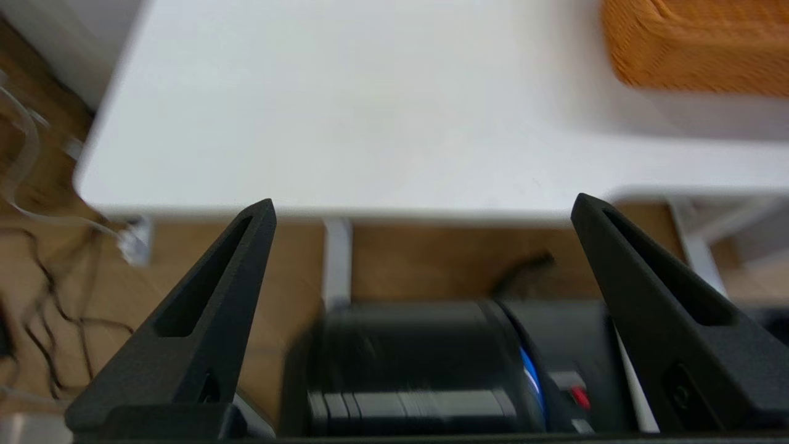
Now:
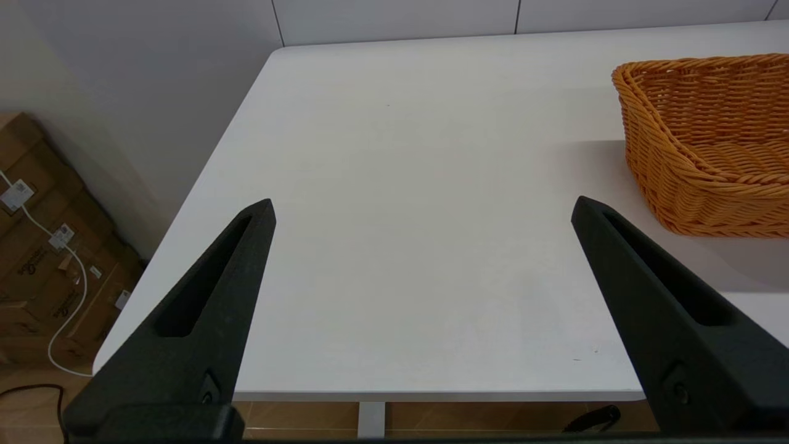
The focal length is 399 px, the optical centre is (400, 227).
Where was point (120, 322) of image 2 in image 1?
[95, 149]
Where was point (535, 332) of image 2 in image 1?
[487, 166]
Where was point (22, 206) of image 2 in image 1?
out of view
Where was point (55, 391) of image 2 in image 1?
[27, 236]
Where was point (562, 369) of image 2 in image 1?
[506, 196]
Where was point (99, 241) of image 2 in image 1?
[34, 83]
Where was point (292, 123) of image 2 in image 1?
out of view
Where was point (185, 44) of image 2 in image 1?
out of view
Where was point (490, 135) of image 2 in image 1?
out of view
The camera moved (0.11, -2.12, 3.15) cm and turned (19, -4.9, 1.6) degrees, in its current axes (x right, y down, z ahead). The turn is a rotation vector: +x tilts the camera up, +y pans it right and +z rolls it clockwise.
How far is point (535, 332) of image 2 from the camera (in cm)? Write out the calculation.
Match in image 1: (487, 166)
Lens distortion: small
Corrected for the turn = (487, 166) rotated by (-19, 4.9, -1.6) degrees = (524, 297)
Disparity in y = 297 - 332 = -35 px
Pixels from centre = 297 - 227 = 70 px
Depth = (focal length × move down - pixels from centre × move ahead) / disparity = (399 × (-2.12) - 70 × 3.15) / (-35) = (-845.88 - 220.5) / (-35) = -1066.38 / (-35) = 30.5 cm
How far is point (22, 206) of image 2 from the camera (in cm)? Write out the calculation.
Match in image 1: out of view, so can't triangulate
Depth by eye ≈ 87.8 cm
